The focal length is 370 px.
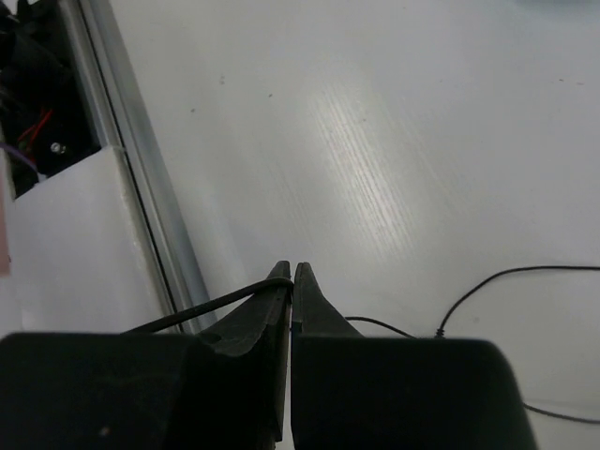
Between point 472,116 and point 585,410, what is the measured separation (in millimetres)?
228

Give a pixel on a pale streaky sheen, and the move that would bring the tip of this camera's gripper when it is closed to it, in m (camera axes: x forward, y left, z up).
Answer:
(366,159), offset (0.161, -0.055, 0.072)

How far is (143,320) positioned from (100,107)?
0.220m

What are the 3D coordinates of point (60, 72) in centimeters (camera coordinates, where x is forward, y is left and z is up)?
(37.1, 25.3, 15.3)

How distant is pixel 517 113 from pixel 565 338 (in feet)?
0.569

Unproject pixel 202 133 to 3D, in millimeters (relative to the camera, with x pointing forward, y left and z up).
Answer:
(347, 99, 84)

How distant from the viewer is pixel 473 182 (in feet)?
0.951

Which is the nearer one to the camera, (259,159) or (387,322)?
(387,322)

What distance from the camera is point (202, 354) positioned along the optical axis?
3.6 centimetres

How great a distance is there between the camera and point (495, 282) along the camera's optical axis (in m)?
0.276

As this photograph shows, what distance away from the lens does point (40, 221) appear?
36.4cm

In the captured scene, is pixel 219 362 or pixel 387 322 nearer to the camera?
pixel 219 362

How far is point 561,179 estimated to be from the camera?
27.7 cm

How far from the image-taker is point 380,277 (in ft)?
0.964

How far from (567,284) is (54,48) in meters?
0.531

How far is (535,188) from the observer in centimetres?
28.0

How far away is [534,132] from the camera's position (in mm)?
286

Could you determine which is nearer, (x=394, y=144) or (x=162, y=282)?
(x=394, y=144)
